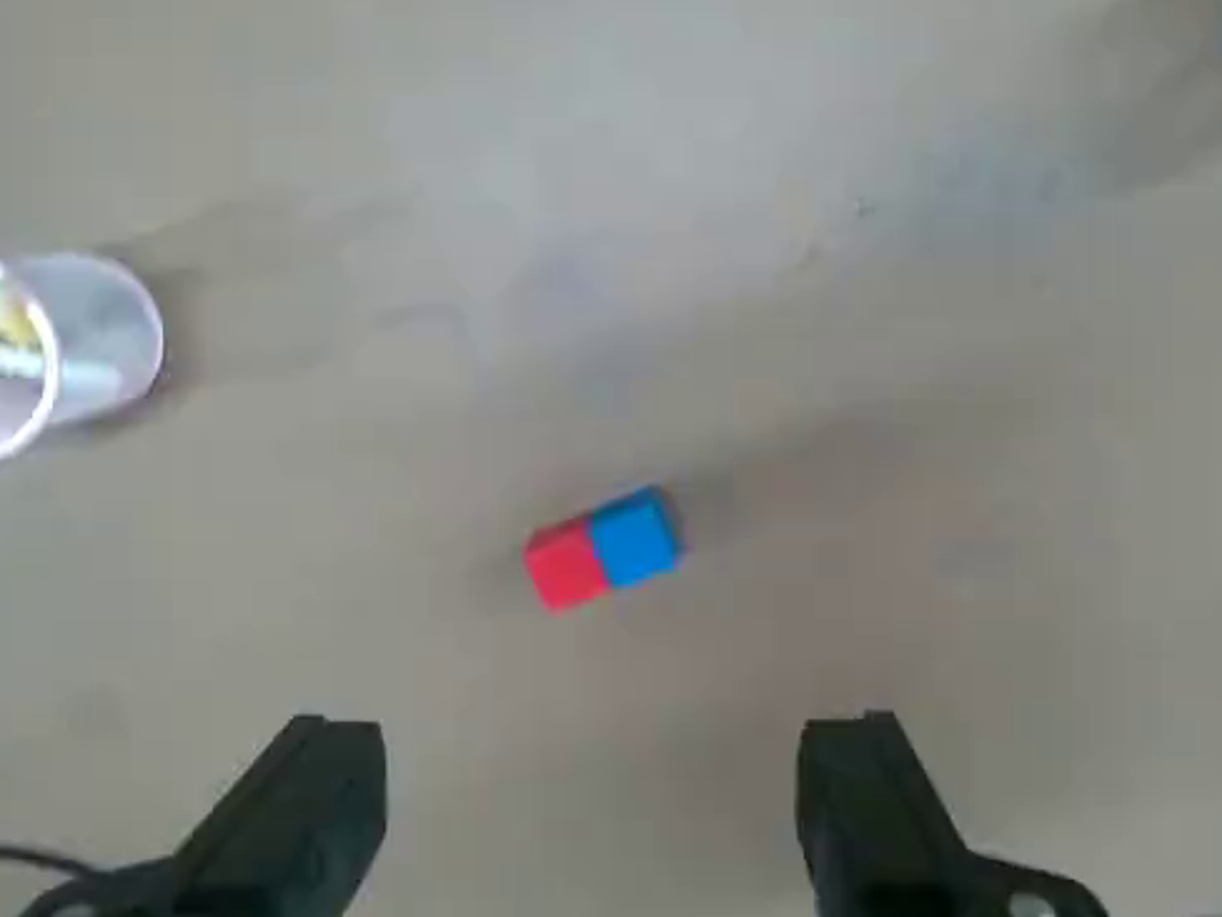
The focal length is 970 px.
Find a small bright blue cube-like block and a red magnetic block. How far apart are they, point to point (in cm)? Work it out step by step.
Small bright blue cube-like block: at (634, 529), depth ~ 48.2 cm
Red magnetic block: at (562, 557), depth ~ 48.3 cm
Difference across the image ~ 3.9 cm
Depth difference = 48.3 - 48.2 = 0.1 cm
Distance = sqrt(difference across the image**2 + depth difference**2) = sqrt(3.9**2 + 0.1**2) = 3.9 cm
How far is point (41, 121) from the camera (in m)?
0.482
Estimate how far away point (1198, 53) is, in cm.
47.3
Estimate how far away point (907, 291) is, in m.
0.495
